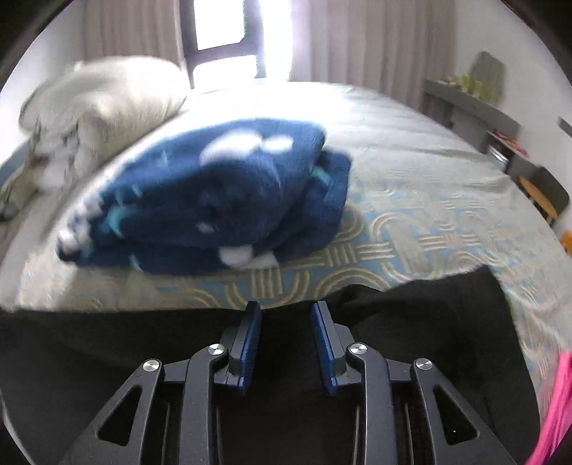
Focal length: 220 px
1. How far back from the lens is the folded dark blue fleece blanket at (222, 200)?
129 mm, roughly.
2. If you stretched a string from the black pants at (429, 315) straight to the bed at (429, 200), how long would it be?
Somewhere around 177 mm.
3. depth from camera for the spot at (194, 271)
Estimated at 163 mm.
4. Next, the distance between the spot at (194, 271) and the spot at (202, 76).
Just about 2231 mm.
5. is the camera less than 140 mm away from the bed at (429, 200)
No
